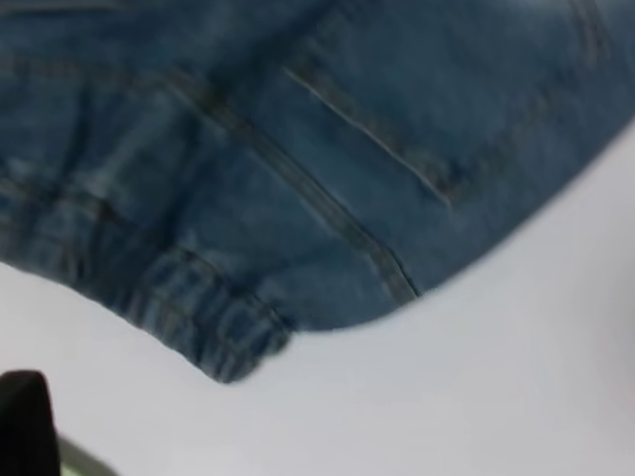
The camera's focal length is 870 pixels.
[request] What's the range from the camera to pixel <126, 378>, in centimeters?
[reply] about 40.5 centimeters
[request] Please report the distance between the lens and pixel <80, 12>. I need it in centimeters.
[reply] about 46.6 centimeters
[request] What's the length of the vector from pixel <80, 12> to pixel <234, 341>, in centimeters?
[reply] about 20.2 centimeters
